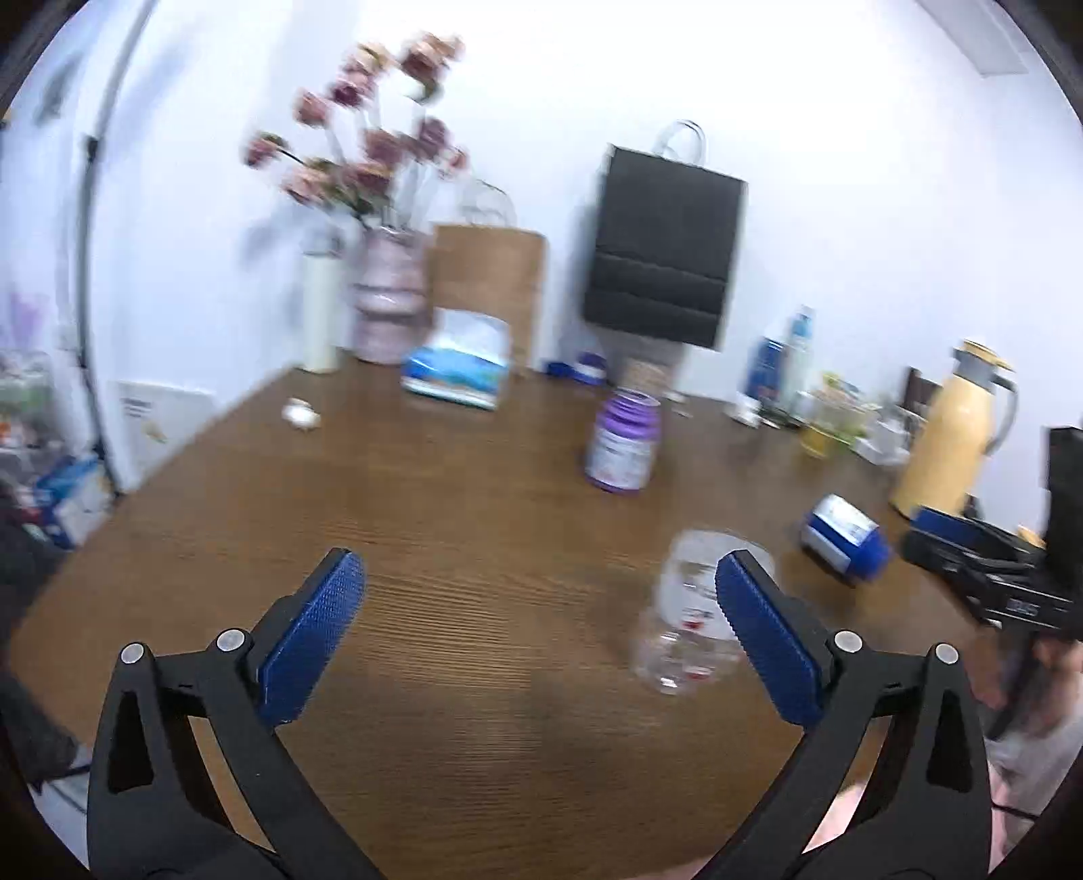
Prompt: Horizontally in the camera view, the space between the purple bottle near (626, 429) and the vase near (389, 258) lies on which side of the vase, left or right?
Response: Right.

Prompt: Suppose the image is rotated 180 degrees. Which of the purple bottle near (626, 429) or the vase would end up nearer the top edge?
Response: The purple bottle.

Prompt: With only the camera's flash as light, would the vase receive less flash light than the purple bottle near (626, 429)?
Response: Yes.

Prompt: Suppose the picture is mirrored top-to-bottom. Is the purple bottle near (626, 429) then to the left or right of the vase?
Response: Right.

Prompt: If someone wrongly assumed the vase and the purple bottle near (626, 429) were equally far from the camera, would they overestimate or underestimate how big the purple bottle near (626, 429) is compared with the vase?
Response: Overestimate.

